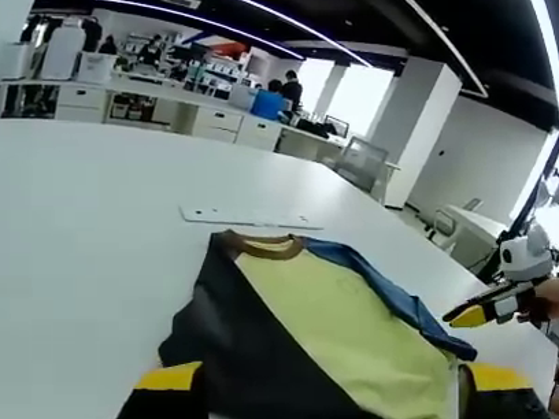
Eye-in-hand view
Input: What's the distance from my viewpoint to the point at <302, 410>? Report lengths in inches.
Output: about 7.1 inches
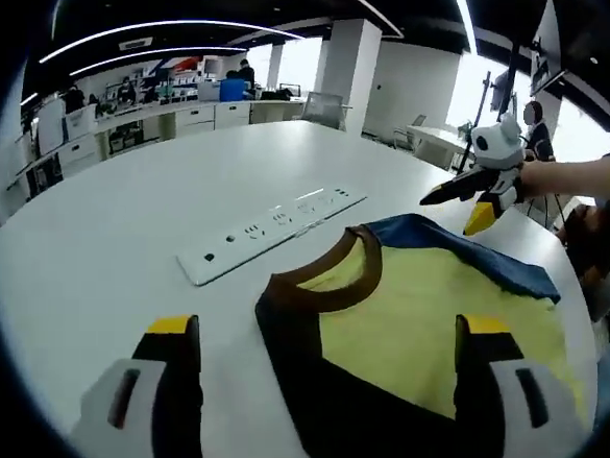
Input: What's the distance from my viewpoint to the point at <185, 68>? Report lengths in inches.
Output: about 174.1 inches
